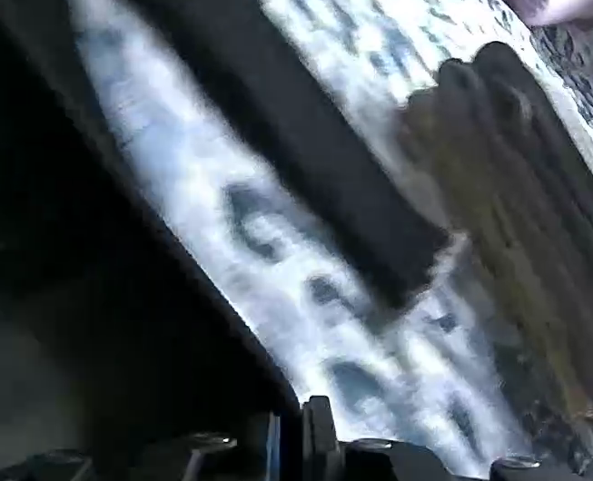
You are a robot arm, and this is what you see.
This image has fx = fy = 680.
With the spot at (67, 31) set to zero depth, the spot at (401, 111) sits at 25.3 cm.
The estimated distance from the spot at (369, 21) to the spot at (219, 266) is 35.7 cm.
Measured in 3D, the distance from the spot at (401, 111) to the spot at (67, 31) is 30.6 cm.
